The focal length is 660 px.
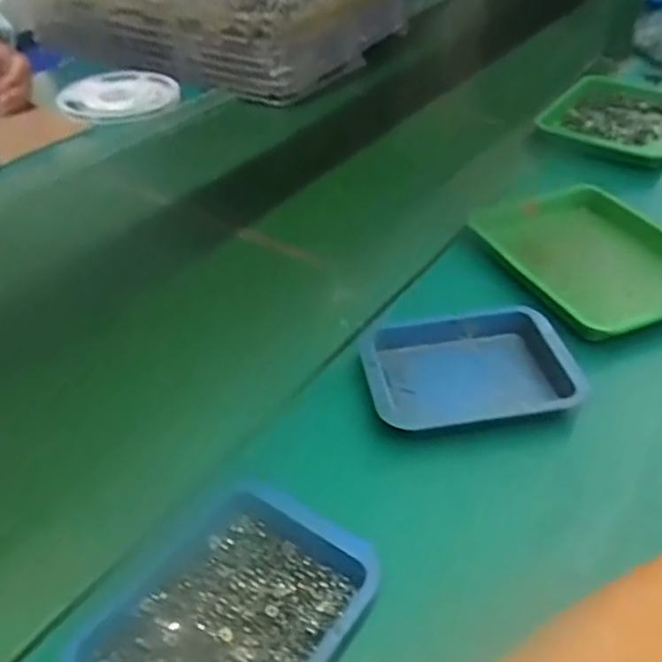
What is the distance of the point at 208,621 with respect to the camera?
0.360m

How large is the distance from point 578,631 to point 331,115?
1.029 m

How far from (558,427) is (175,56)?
863mm

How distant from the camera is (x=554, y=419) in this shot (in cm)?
46.7

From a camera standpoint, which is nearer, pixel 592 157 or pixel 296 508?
pixel 296 508

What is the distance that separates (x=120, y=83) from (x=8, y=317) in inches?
18.50

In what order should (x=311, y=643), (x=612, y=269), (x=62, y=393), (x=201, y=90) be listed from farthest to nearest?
(x=201, y=90) > (x=62, y=393) > (x=612, y=269) > (x=311, y=643)

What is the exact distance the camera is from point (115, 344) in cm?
77.1

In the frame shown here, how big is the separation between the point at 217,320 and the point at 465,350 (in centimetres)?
31.4

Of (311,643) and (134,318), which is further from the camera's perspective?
(134,318)

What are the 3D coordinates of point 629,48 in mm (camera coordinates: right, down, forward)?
(442, -418, 971)

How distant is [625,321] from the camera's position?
536 millimetres

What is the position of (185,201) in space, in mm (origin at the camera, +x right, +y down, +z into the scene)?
(-150, -134, 677)

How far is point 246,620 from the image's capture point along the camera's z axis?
36.5 cm

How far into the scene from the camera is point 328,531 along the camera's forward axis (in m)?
0.397

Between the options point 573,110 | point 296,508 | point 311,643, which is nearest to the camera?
point 311,643

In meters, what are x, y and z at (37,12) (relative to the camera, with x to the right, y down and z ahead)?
(-0.512, -0.555, 1.144)

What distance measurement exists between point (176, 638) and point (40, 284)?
1.665ft

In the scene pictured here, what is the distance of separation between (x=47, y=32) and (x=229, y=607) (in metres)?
1.143

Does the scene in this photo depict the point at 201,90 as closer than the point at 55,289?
No

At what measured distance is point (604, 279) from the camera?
60.0 cm

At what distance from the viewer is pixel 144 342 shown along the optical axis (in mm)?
769

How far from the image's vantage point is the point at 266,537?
1.356 ft
